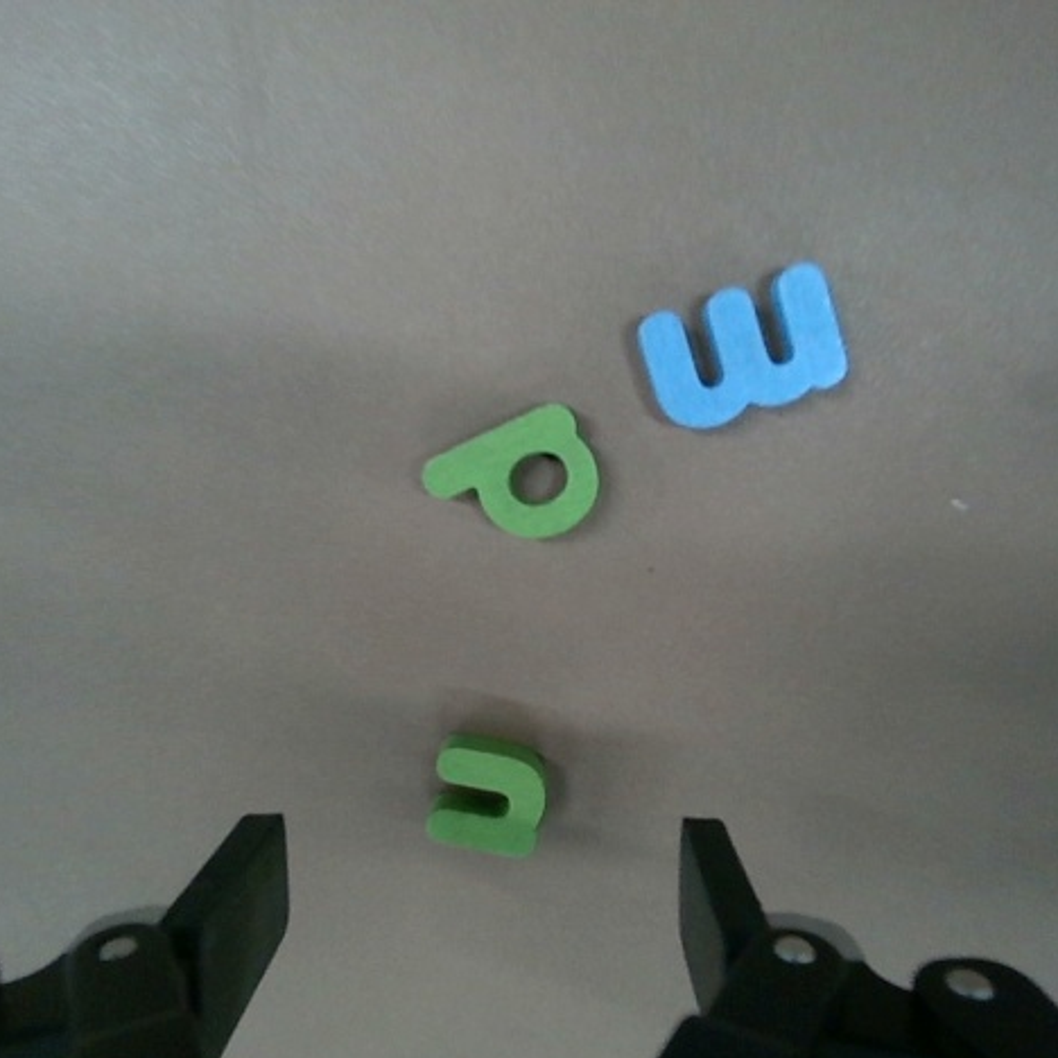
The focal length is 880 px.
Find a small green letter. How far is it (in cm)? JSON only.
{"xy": [480, 464], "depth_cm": 17.1}
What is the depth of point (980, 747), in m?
0.19
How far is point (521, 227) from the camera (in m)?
0.17
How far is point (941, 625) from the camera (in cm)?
18.3
